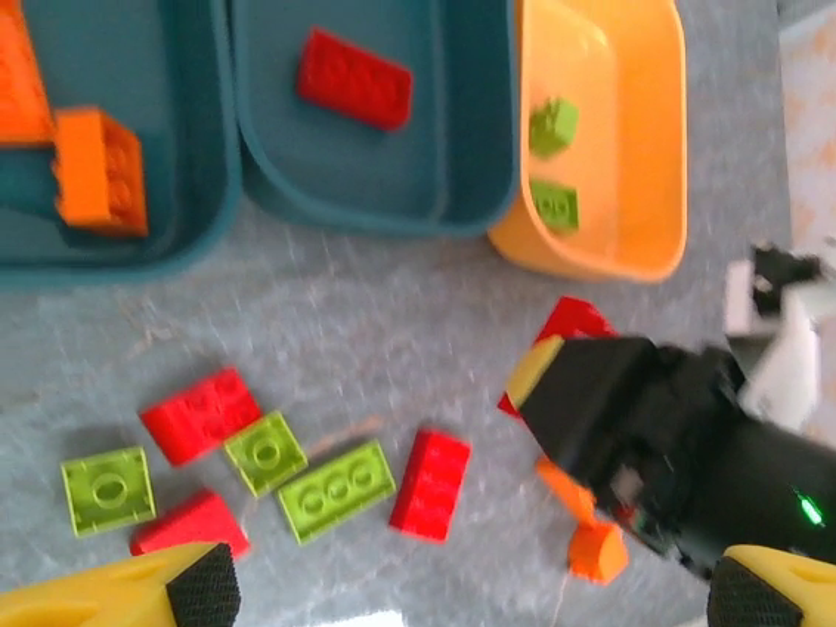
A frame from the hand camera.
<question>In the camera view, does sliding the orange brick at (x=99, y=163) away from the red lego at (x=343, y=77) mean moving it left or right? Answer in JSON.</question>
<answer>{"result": "left"}</answer>
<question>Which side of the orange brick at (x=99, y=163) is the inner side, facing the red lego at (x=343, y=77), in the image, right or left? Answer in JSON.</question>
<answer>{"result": "right"}</answer>
